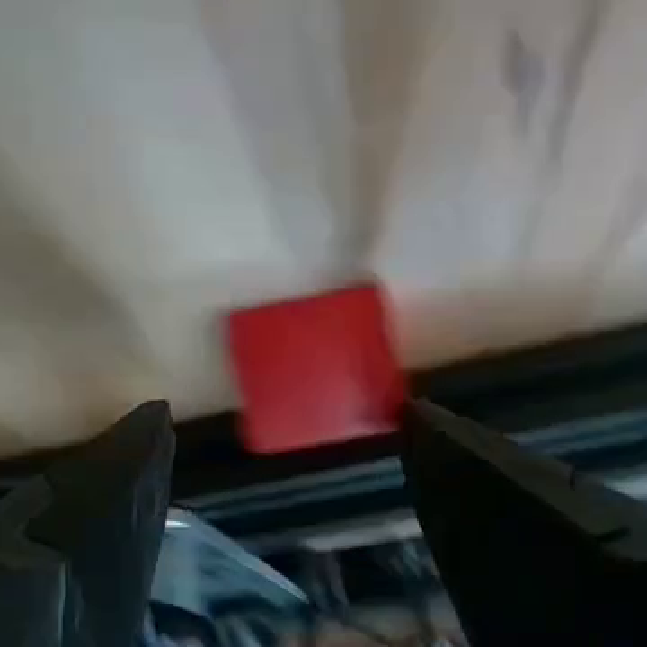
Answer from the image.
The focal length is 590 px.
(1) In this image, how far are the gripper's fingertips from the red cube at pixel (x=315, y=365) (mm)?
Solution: 12 millimetres
